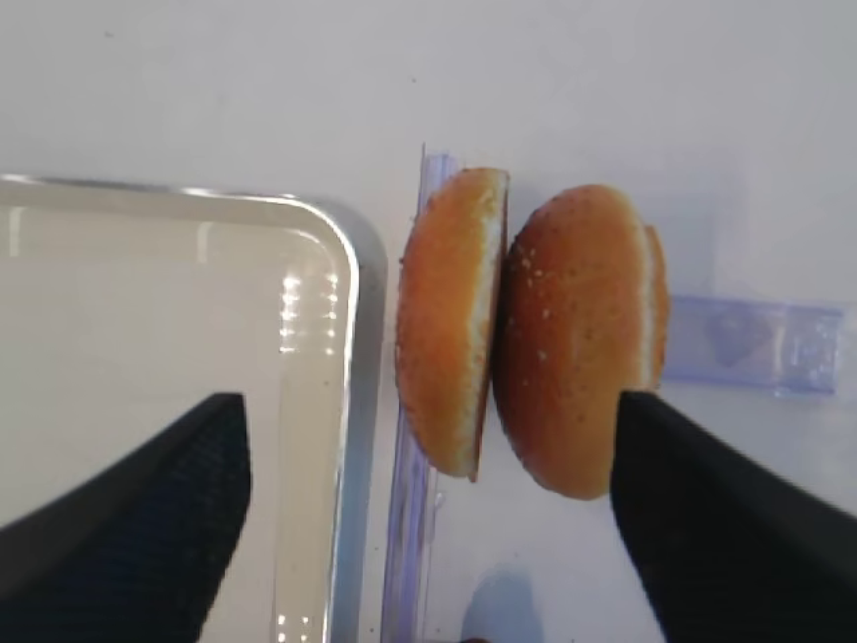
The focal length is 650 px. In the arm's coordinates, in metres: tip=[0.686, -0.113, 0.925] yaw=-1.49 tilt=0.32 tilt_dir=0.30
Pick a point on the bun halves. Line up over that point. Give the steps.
Bun halves: pixel (541, 334)
Spot straight below the gripper: (440, 388)
Error right in the picture ≈ 0.026 m
Error up in the picture ≈ 0.013 m
Picture right, in the arm's axes = (cos(yaw), sin(yaw)) = (cos(-1.49), sin(-1.49)) = (0.081, -0.997)
Picture up, in the arm's axes = (-sin(yaw), cos(yaw)) = (0.997, 0.081)
Move = error right × picture right + error up × picture up = 0.026 × (0.081, -0.997) + 0.013 × (0.997, 0.081) = (0.015, -0.025) m
New position = tip + move = (0.686, -0.113) + (0.015, -0.025) = (0.701, -0.138) m
Distance to move = √(0.015² + (-0.025)²) = 0.029 m
Lined up before the move (within 0.02 m)? 0.029 ≥ 0.02, so no
